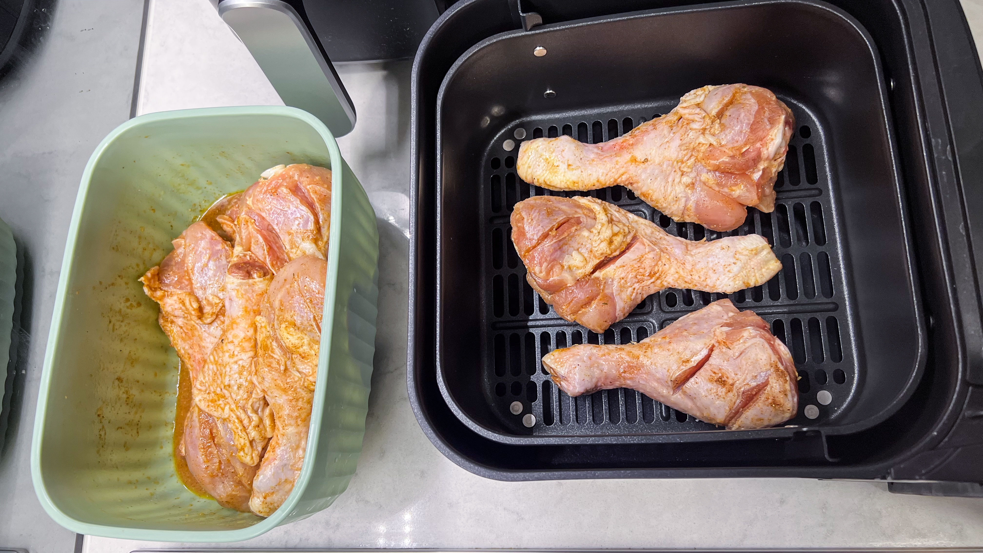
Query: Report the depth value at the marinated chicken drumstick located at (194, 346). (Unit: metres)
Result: 0.367 m
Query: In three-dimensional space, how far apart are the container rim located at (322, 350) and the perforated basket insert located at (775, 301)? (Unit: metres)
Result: 0.234 m
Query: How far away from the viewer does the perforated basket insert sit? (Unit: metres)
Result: 0.354 m
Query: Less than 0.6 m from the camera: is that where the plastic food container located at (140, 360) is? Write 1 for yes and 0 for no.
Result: 1
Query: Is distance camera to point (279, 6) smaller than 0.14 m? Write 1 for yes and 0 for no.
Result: 0
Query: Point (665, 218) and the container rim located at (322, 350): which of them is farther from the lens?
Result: Point (665, 218)
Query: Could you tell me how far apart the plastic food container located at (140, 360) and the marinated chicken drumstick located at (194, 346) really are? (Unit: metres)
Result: 0.031 m
